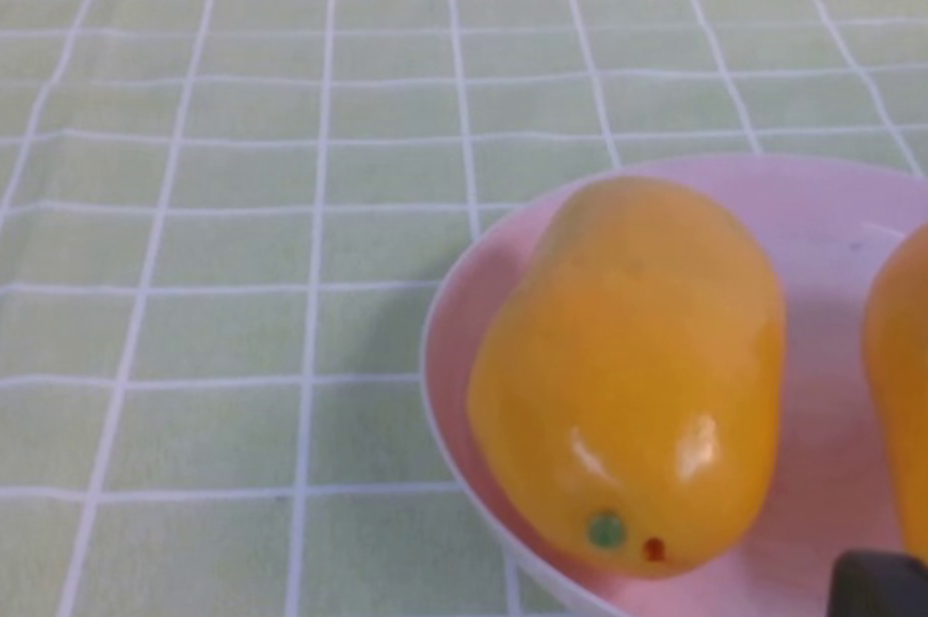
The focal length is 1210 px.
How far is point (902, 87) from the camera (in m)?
0.432
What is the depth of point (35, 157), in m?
0.395
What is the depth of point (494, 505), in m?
0.265
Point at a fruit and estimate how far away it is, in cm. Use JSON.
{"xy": [622, 407], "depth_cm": 22.7}
